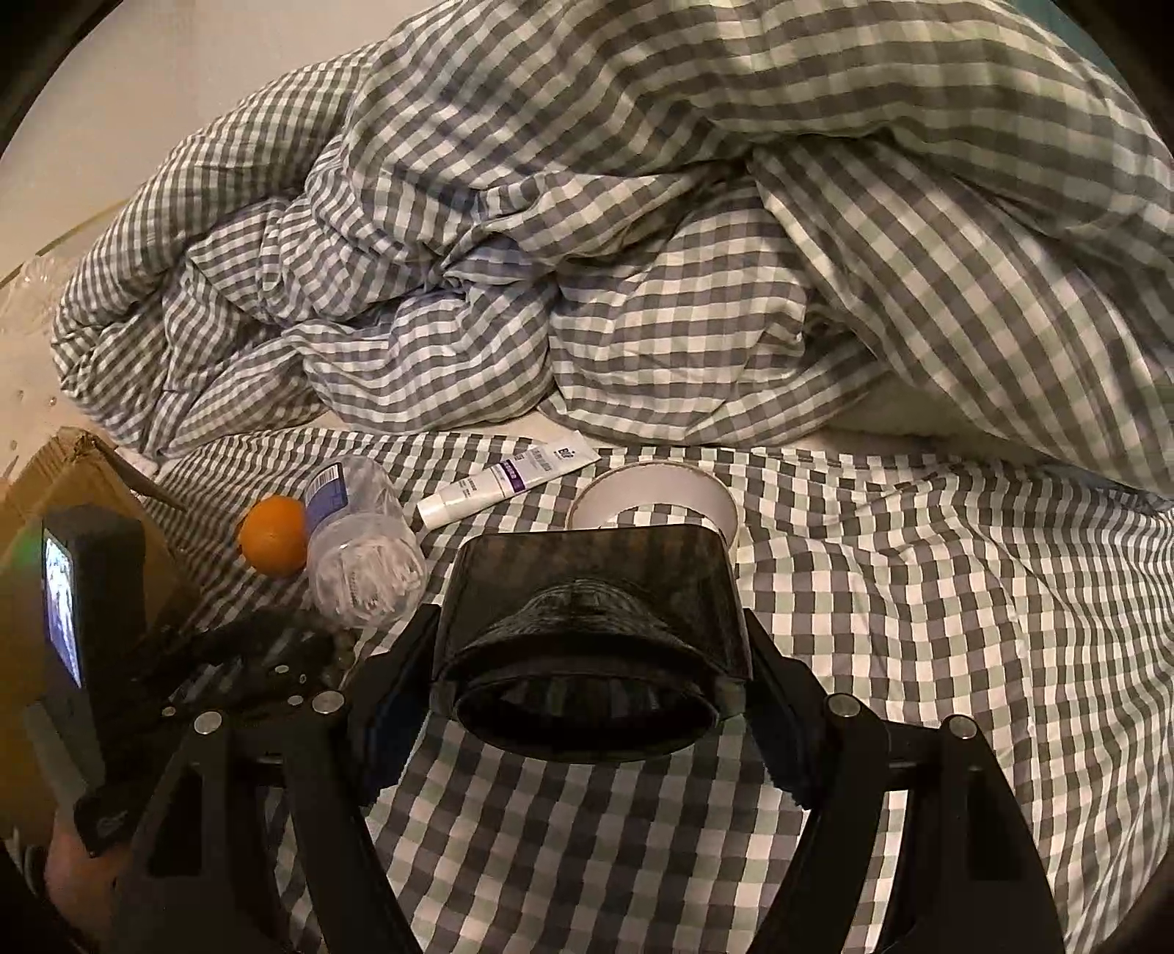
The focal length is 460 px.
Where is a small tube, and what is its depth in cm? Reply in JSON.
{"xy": [544, 461], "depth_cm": 28.4}
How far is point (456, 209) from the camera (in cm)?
23.8
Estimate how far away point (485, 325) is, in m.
0.292
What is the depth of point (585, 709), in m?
0.109
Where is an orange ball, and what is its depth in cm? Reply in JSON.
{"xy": [271, 538], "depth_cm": 23.7}
